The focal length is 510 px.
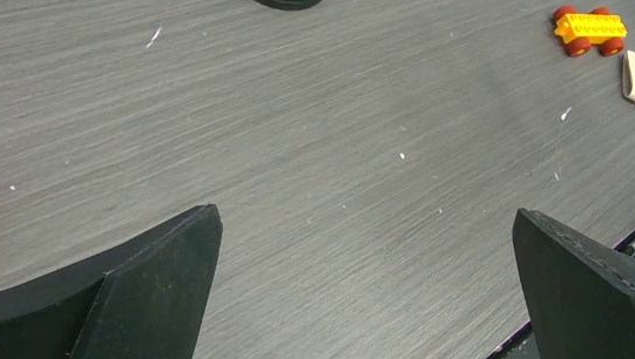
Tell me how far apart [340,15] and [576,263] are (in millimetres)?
448

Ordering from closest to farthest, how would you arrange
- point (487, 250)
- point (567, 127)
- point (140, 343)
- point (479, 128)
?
point (140, 343), point (487, 250), point (479, 128), point (567, 127)

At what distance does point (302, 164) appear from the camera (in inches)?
17.24

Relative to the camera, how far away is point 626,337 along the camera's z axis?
80 millimetres

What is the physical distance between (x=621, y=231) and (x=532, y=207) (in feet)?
0.400

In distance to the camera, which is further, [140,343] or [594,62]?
[594,62]

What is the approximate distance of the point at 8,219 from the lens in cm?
36.1

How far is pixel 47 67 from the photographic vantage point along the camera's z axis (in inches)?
15.84

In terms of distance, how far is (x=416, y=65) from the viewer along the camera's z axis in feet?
1.693

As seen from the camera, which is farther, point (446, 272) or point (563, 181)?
point (563, 181)

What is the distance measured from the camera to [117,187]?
0.388 m

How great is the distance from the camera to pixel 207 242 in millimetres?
143

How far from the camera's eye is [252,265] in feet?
1.305

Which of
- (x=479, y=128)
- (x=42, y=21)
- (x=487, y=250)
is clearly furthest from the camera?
(x=479, y=128)

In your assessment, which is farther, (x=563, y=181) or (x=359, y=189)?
(x=563, y=181)

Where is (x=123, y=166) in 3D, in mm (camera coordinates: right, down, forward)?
(-142, -11, 394)

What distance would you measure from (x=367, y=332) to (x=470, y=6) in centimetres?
39.1

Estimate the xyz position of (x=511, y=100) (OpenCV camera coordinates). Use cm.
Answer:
(21.6, -8.8, 54.1)

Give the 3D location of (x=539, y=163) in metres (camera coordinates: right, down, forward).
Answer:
(0.239, -0.017, 0.523)

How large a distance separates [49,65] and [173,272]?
34.7 centimetres

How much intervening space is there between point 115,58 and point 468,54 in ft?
1.163

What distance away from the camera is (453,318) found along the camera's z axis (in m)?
0.433

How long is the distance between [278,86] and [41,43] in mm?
184
